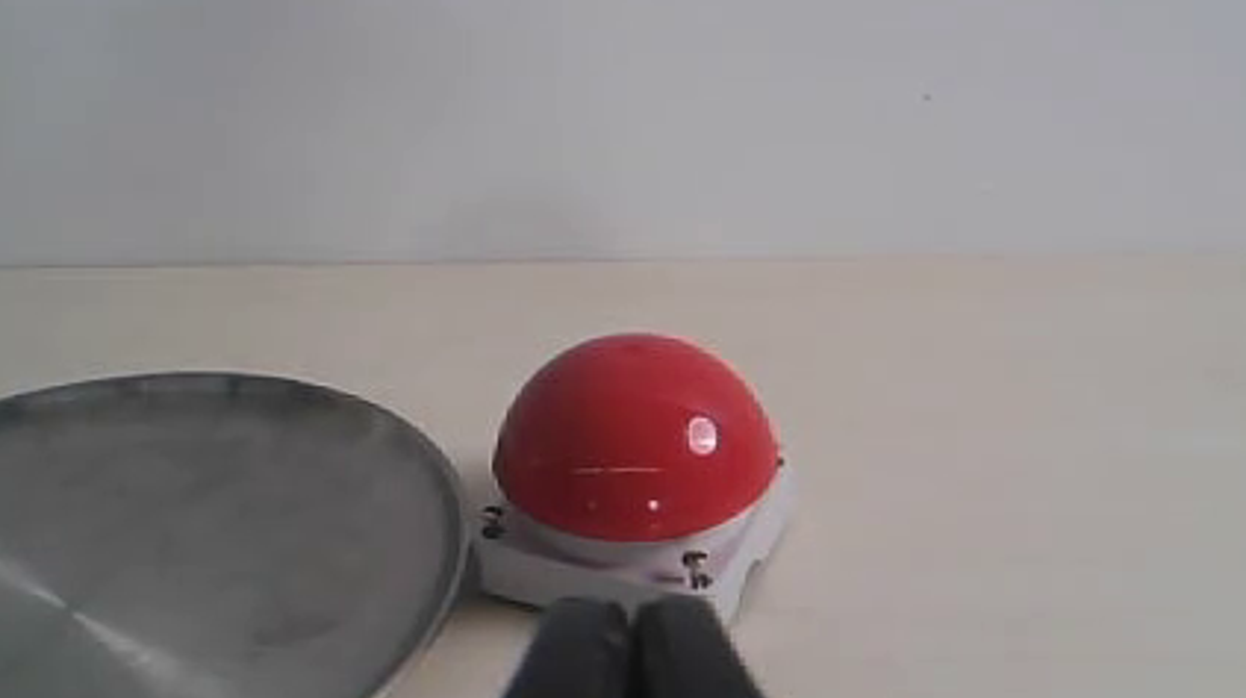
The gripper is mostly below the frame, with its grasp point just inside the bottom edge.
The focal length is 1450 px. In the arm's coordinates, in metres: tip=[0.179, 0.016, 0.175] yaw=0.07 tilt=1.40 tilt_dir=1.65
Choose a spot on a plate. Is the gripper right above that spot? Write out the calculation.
Plate: at (349, 684)
Spot straight below the gripper: below the picture
Error right in the picture ~ -0.092 m
Error up in the picture ~ 0.232 m
Picture right, in the arm's axes = (cos(yaw), sin(yaw)) = (cos(0.07), sin(0.07)) = (0.998, 0.070)
Picture up, in the arm's axes = (-sin(yaw), cos(yaw)) = (-0.070, 0.998)
Move = error right * picture right + error up * picture up = -0.092 * (0.998, 0.070) + 0.232 * (-0.070, 0.998) = (-0.108, 0.225) m
Target = tip + move = (0.179, 0.016) + (-0.108, 0.225) = (0.071, 0.241) m
Distance to move = sqrt((-0.108)**2 + 0.225**2) = 0.250 m
Lined up (within 0.02 m)? 0.250 >= 0.02, so no
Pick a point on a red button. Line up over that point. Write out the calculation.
Red button: at (634, 437)
Spot straight below the gripper: below the picture
Error right in the picture ~ -0.003 m
Error up in the picture ~ 0.281 m
Picture right, in the arm's axes = (cos(yaw), sin(yaw)) = (cos(0.07), sin(0.07)) = (0.998, 0.070)
Picture up, in the arm's axes = (-sin(yaw), cos(yaw)) = (-0.070, 0.998)
Move = error right * picture right + error up * picture up = -0.003 * (0.998, 0.070) + 0.281 * (-0.070, 0.998) = (-0.023, 0.280) m
Target = tip + move = (0.179, 0.016) + (-0.023, 0.280) = (0.156, 0.296) m
Distance to move = sqrt((-0.023)**2 + 0.280**2) = 0.281 m
Lined up before moving (within 0.02 m)? 0.281 >= 0.02, so no
